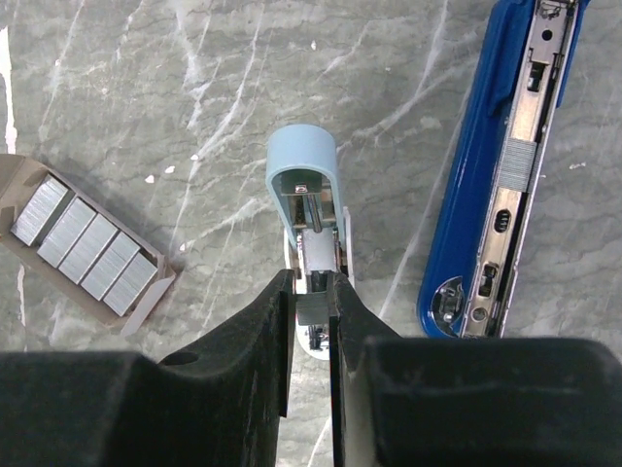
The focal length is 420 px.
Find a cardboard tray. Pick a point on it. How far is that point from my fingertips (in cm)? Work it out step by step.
Where the fingertips would meet: at (313, 284), depth ≈ 14.9 cm
Cardboard tray: at (11, 177), depth ≈ 19.6 cm
Forward = object depth − fingertip depth = 19.6 − 14.9 = 4.7 cm
Right of the fingertips ≈ -14.4 cm
Down from the fingertips ≈ -4.4 cm
Total distance = √(forward² + right² + down²) = √(4.7² + (-14.4)² + (-4.4)²) = 15.8 cm
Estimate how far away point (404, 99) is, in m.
0.187
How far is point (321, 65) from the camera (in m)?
0.189
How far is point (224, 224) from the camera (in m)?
0.198
